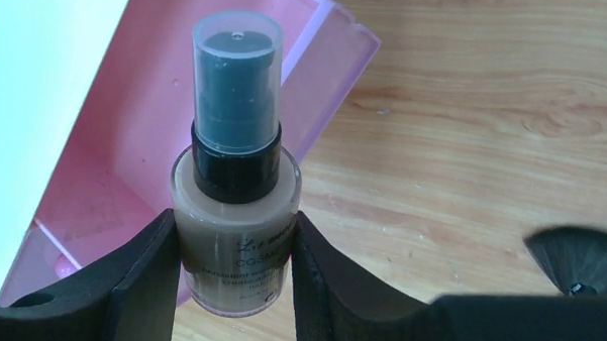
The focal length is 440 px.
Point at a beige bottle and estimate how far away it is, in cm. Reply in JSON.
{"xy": [235, 172], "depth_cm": 10.5}
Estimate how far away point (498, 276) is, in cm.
32.7
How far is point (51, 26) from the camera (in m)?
0.184
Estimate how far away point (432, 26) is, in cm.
33.1
